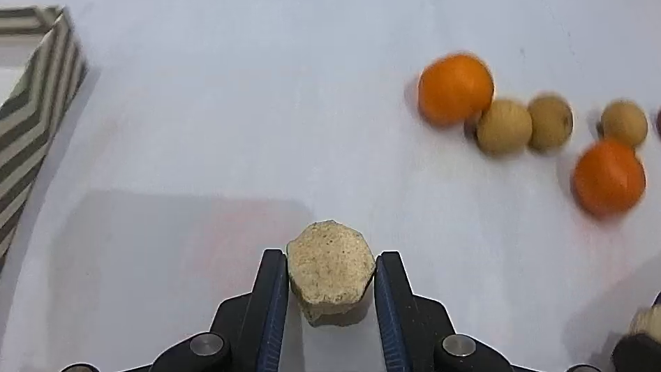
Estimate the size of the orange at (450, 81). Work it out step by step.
True span ≈ 2.6 cm
Edge pixels: (440, 58), (466, 118)
Span in the image = √((466 − 440)² + (118 − 58)²) = 65 px
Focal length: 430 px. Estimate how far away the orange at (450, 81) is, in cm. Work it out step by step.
Distance = focal length × true span ÷ span in the image = 430 × 2.6 ÷ 65 = 17.2 cm
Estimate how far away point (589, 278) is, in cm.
14.6
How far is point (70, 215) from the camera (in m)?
0.14
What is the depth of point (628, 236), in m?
0.16
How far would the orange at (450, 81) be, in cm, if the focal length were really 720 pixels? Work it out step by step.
Distance = focal length × true span ÷ span in the image = 720 × 2.6 ÷ 65 = 28.8 cm
